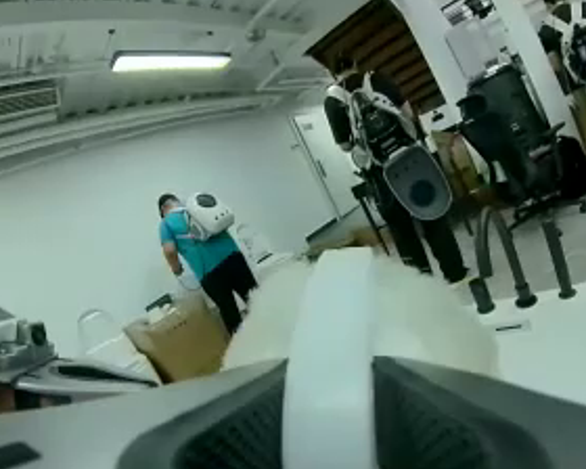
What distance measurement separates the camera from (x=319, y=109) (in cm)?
540.9

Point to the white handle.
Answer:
(327, 426)

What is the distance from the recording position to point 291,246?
173.31 inches

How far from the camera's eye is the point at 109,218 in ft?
9.818

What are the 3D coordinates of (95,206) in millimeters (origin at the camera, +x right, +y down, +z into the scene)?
(-1939, -242, 2922)

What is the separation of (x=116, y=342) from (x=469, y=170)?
361.5cm

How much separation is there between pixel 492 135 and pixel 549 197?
0.772 meters

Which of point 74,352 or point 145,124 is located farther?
point 145,124

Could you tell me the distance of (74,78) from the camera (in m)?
2.340

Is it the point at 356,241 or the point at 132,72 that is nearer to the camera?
the point at 132,72

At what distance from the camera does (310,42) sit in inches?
128.86

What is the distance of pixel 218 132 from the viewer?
156.42 inches

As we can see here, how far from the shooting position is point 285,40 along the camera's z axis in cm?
325.8

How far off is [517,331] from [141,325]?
8.766ft

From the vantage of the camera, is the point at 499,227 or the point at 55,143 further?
the point at 55,143

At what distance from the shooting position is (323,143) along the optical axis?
526.6 centimetres

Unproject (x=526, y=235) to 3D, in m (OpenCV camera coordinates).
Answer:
(1.706, 0.040, 1.955)

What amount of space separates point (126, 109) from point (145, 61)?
3.109 feet
